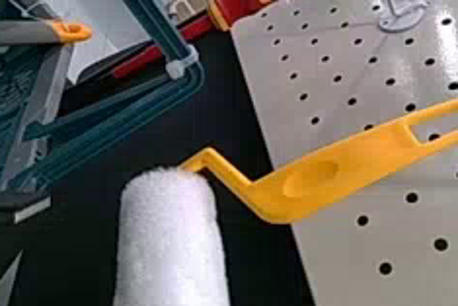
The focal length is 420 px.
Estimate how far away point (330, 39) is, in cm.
35.7
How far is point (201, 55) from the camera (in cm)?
50.4
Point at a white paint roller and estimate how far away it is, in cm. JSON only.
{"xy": [170, 293], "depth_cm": 14.3}
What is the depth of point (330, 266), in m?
0.22
